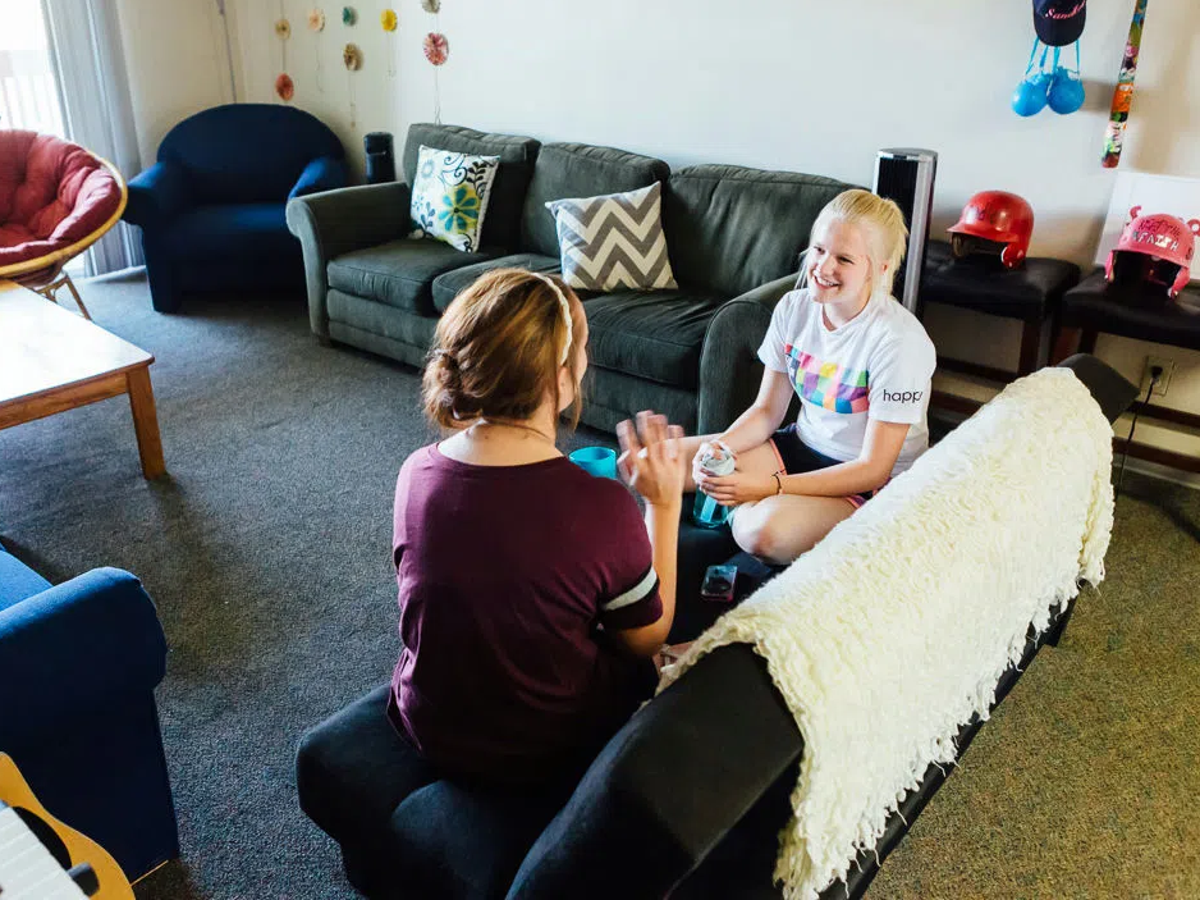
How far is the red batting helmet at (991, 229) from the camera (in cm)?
291.0
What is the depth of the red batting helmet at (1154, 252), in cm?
269.3
